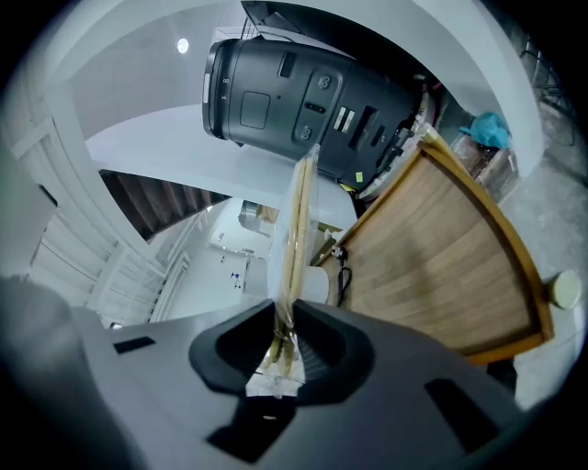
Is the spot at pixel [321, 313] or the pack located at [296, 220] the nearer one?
The spot at pixel [321, 313]
